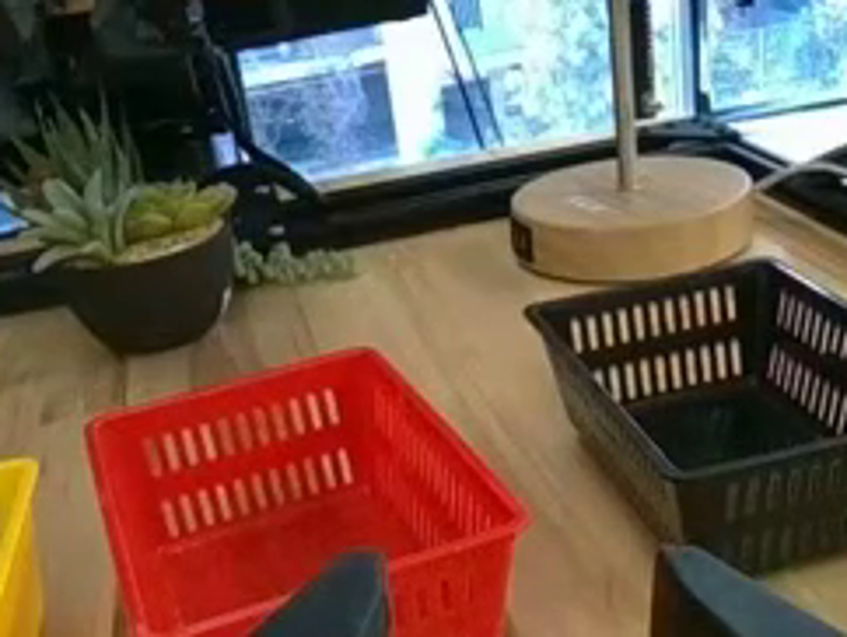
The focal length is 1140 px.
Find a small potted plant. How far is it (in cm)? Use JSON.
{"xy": [127, 236], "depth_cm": 59.9}
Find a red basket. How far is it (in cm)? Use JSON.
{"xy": [299, 467], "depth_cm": 44.8}
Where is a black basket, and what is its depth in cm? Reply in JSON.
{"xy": [771, 418], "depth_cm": 47.0}
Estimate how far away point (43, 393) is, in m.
0.594
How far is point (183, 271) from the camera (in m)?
0.599
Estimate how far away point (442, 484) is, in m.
0.377
